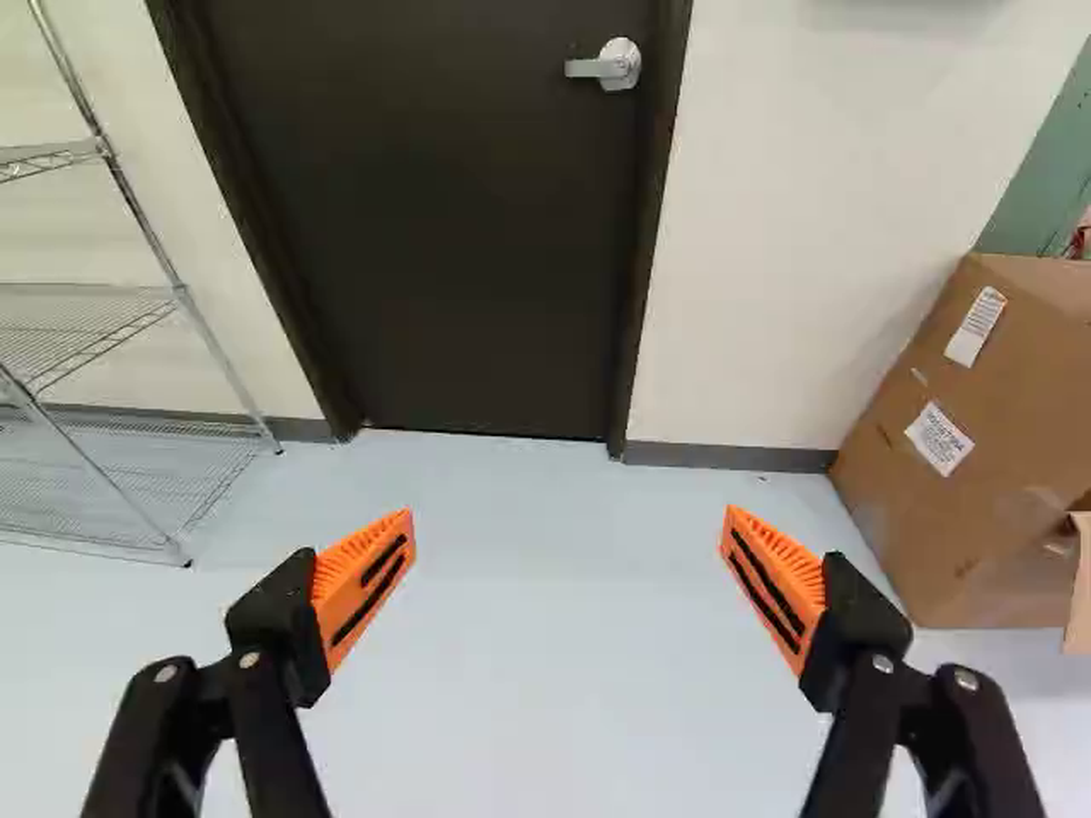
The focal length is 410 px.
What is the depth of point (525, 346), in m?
1.193
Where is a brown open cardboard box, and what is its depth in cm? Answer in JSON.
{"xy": [962, 443], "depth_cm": 81.9}
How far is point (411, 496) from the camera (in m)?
1.186
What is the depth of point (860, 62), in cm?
68.8
